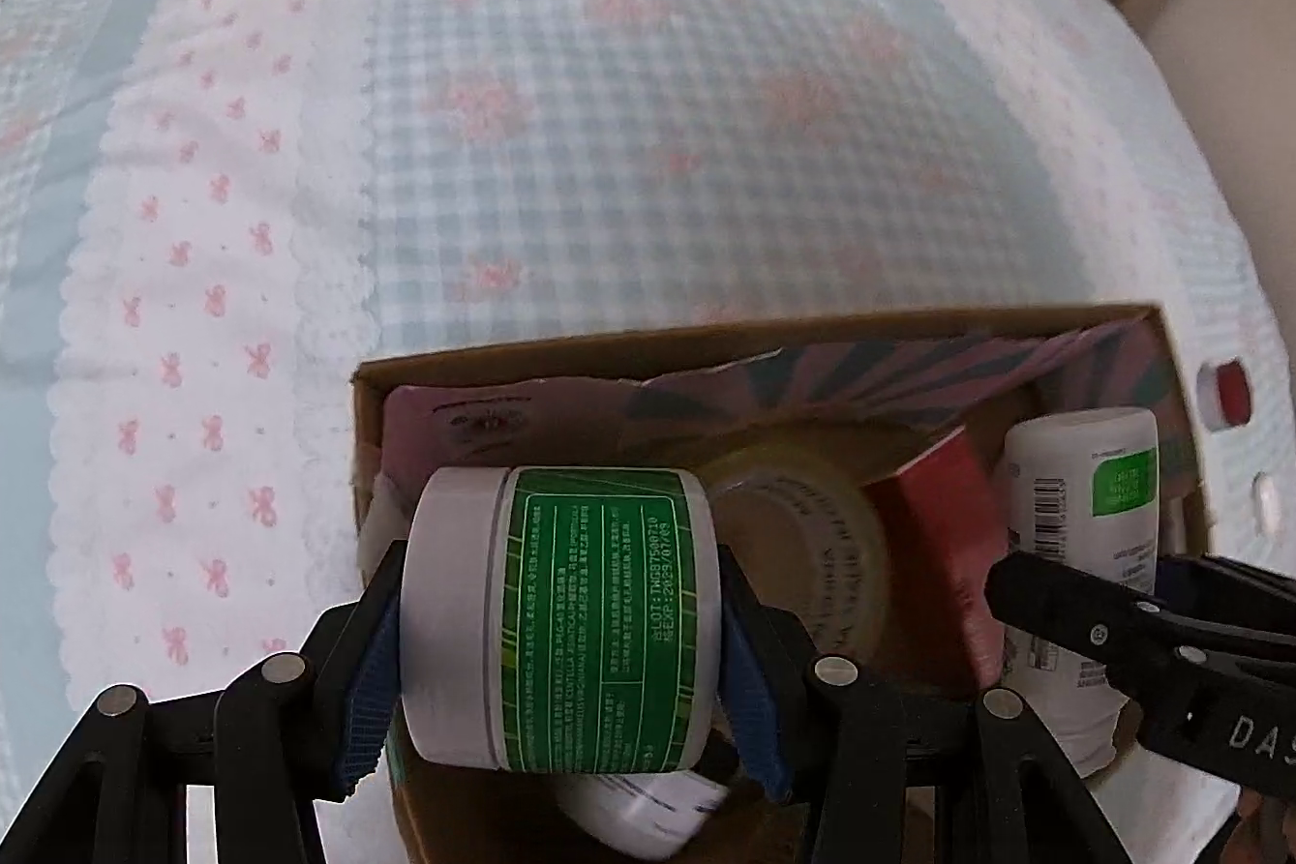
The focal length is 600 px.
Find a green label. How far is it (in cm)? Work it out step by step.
Location: (601, 562)
Opposite edges: (502, 621), (696, 621)
Apparent size = 696 - 502 = 194 px
Physical size: about 3.4 cm
Distance = focal length * physical size / apparent size = 600 * 3.4 / 194 = 10.5 cm
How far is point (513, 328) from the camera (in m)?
0.224
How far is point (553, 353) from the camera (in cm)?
13.2
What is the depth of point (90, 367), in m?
0.210
